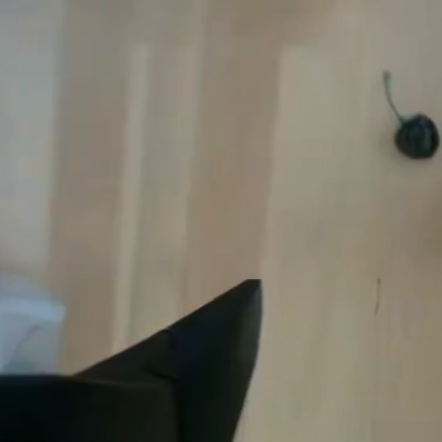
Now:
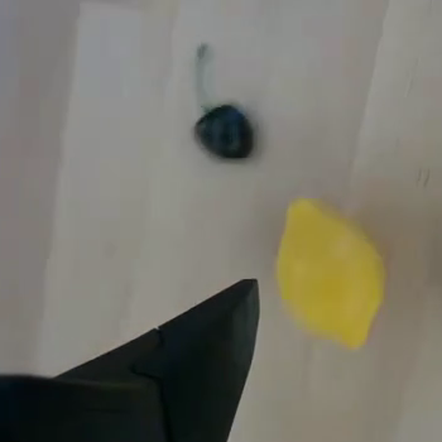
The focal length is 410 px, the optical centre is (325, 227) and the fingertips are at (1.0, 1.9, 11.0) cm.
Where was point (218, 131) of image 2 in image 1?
[414, 136]
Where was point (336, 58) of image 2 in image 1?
out of view
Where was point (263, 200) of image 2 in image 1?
out of view
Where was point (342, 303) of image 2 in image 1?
out of view
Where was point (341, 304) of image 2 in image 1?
out of view
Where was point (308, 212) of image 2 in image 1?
out of view
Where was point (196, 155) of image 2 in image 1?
[387, 159]
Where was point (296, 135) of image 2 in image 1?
out of view
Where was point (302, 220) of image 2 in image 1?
out of view
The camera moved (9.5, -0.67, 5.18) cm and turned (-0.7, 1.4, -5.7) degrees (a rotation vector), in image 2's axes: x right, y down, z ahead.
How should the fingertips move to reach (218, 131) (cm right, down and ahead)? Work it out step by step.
Match in image 1: (414, 136)
Lens distortion: small
Without the rotation = (414, 136) rotated by (0.7, -1.4, 5.7) degrees = (413, 140)
Shift in x = 413 - 218 = 195 px
Pixels from centre = 413 - 325 = 88 px
Depth = (focal length × move right - pixels from centre × move ahead) / shift = (410 × 9.5 - 88 × 5.18) / 195 = (3895 - 455.84) / 195 = 3439.16 / 195 = 17.6 cm
Right of the camera = (x - centre x) × depth / focal length = (218 - 325) × 17.6 / 410 = -4.6 cm
Down from the camera = (y - centre y) × depth / focal length = (131 - 227) × 17.6 / 410 = -4.1 cm
From the fingertips = (right, down, depth) - fingertips = (-4.6, -4.1, 17.6) - (1.0, 1.9, 11.0) = (-5.6, -6.0, 6.6) cm
If I closed now, would that point be between the fingertips? no
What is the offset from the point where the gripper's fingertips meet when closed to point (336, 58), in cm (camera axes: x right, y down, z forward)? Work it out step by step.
Match in image 1: out of view, so can't triangulate
Estimated depth ≈ 18.5 cm
Right of the camera = (x - centre x) × depth / focal length = (336 - 325) × 18.5 / 410 = 0.5 cm
Down from the camera = (y - centre y) × depth / focal length = (58 - 227) × 18.5 / 410 = -7.6 cm
From the fingertips = (right, down, depth) - fingertips = (0.5, -7.6, 18.5) - (1.0, 1.9, 11.0) = (-0.5, -9.5, 7.5) cm
If I closed now, would that point be between the fingertips? no
